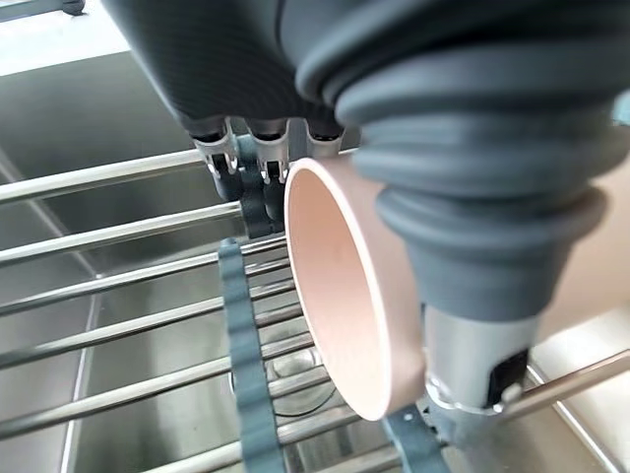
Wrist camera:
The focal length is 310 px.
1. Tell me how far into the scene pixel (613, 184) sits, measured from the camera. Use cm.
9.2
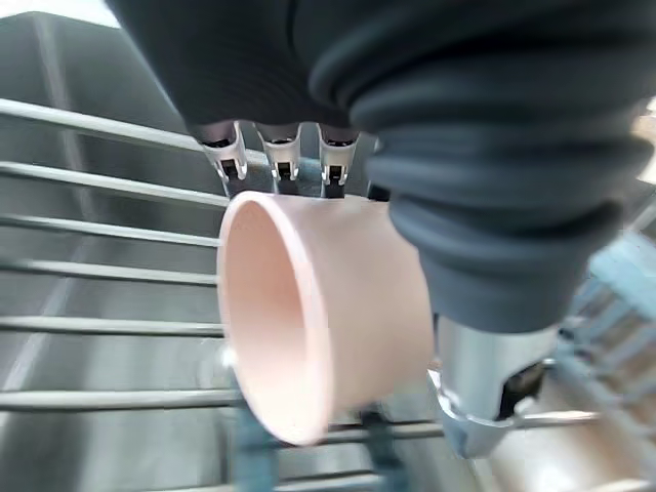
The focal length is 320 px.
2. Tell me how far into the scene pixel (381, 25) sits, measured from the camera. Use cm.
4.6
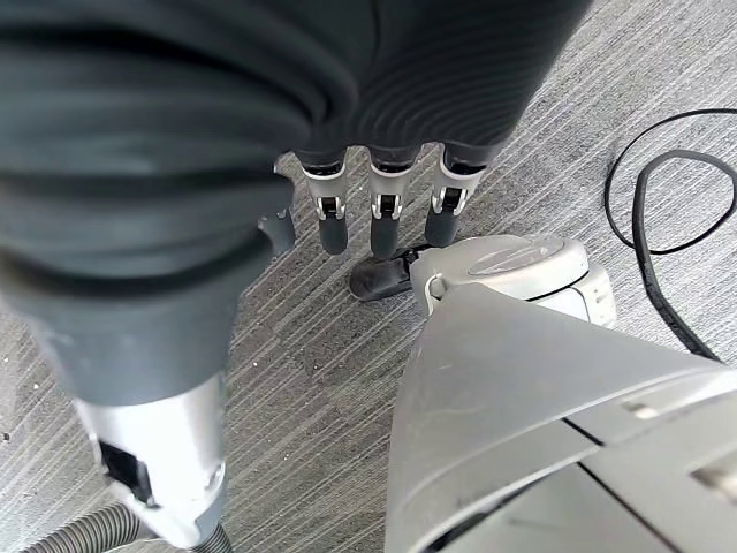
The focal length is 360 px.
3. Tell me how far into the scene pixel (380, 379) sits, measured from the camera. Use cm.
61.9
